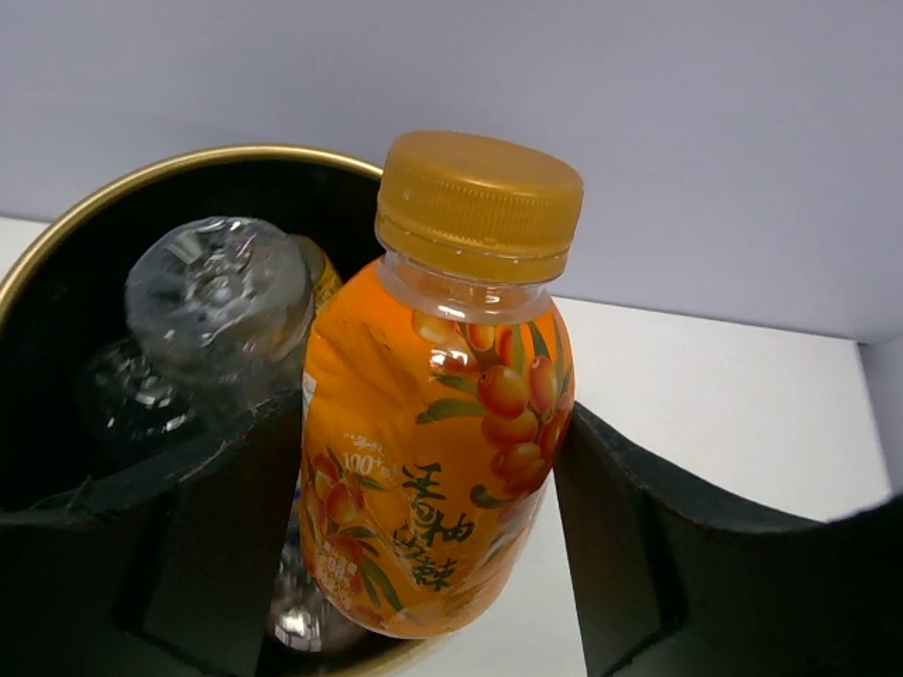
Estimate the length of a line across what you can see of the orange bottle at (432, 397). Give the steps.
Physical span: about 5.7 cm
Edges: (303, 380), (569, 417)
Span in the image = sqrt((569 - 303)^2 + (417 - 380)^2) = 269 px
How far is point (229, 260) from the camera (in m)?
0.18
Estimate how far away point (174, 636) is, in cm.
6.8
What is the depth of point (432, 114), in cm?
33.9
